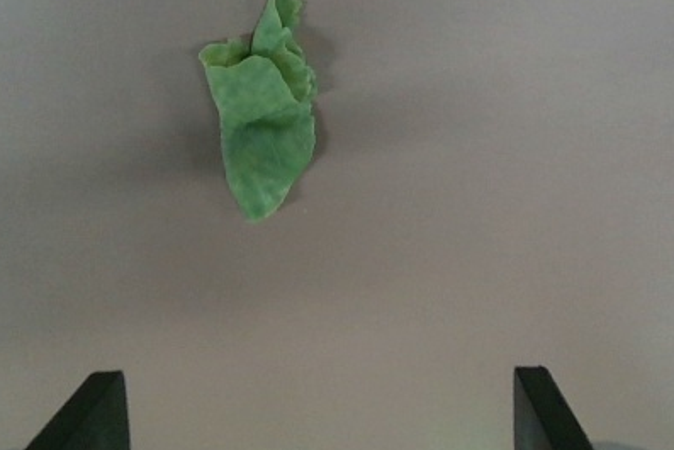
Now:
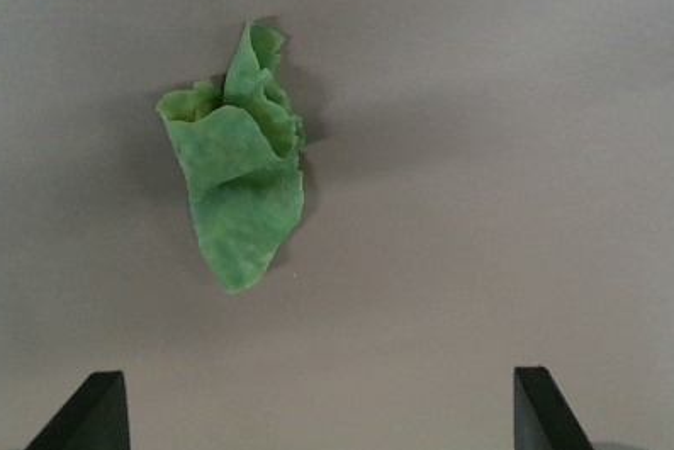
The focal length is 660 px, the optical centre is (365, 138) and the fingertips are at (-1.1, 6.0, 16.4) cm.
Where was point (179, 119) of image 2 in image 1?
[216, 65]
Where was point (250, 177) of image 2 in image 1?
[272, 120]
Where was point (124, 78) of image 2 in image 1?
[171, 36]
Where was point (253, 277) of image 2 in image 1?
[271, 208]
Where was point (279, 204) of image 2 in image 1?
[294, 144]
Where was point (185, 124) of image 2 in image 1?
[222, 69]
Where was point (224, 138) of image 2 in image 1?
[252, 82]
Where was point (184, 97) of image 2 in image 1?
[220, 49]
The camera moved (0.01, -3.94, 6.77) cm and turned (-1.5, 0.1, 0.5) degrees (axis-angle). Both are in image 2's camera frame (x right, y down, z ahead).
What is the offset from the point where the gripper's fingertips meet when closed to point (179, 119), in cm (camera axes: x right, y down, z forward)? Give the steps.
In image 1: (216, 65)
Lens distortion: small
Corrected for the turn = (216, 65) rotated by (1.5, -0.1, -0.5) degrees = (214, 49)
Shift in y = 49 - 119 = -70 px
Pixels from centre = 49 - 138 = -89 px
Depth = (focal length · move down - pixels from centre · move ahead) / shift = (660 · (-3.94) - (-89) · 6.77) / (-70) = (-2600.4 - (-602.53)) / (-70) = -1997.87 / (-70) = 28.5 cm
Right of the camera = (x - centre x) · depth / focal length = (179 - 365) · 28.5 / 660 = -8.0 cm
Down from the camera = (y - centre y) · depth / focal length = (119 - 138) · 28.5 / 660 = -0.8 cm
Offset = (right, down, depth) - fingertips = (-8.0, -0.8, 28.5) - (-1.1, 6.0, 16.4) = (-6.9, -6.8, 12.1) cm
Between the fingers? no
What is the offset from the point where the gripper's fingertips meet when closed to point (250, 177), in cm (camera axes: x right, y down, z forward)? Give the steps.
In image 1: (272, 120)
Lens distortion: small
Corrected for the turn = (272, 120) rotated by (1.5, -0.1, -0.5) degrees = (270, 104)
Shift in y = 104 - 177 = -73 px
Pixels from centre = 104 - 138 = -34 px
Depth = (focal length · move down - pixels from centre · move ahead) / shift = (660 · (-3.94) - (-34) · 6.77) / (-73) = (-2600.4 - (-230.18)) / (-73) = -2370.22 / (-73) = 32.5 cm
Right of the camera = (x - centre x) · depth / focal length = (250 - 365) · 32.5 / 660 = -5.7 cm
Down from the camera = (y - centre y) · depth / focal length = (177 - 138) · 32.5 / 660 = 1.9 cm
Offset = (right, down, depth) - fingertips = (-5.7, 1.9, 32.5) - (-1.1, 6.0, 16.4) = (-4.6, -4.1, 16.1) cm
Between the fingers? no
